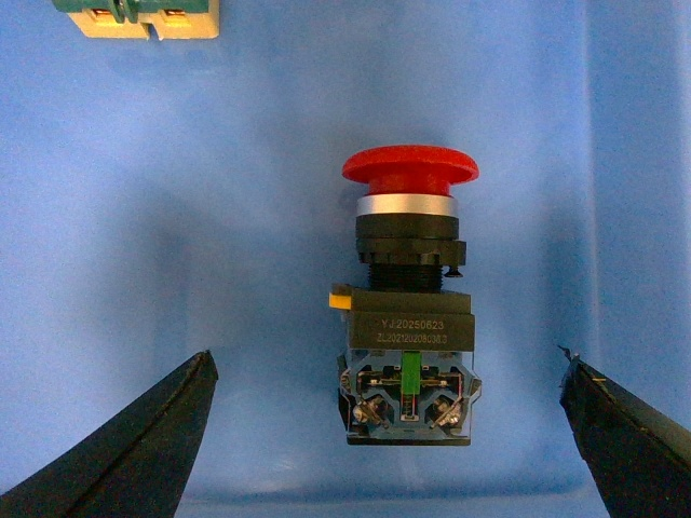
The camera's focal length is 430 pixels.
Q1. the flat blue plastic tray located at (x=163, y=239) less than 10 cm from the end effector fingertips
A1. yes

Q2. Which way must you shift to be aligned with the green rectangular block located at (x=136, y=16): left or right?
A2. Easy: left.

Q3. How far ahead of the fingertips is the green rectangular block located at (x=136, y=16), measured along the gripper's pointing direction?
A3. Approx. 68 mm.

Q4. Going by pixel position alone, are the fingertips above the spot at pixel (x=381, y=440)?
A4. Yes.

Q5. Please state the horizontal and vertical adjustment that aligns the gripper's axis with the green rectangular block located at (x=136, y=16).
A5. Shift 70 mm left and 70 mm up.

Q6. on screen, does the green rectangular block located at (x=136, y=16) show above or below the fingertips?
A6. The green rectangular block located at (x=136, y=16) appears above the fingertips in the photo.

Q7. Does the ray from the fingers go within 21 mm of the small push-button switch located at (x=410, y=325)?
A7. yes

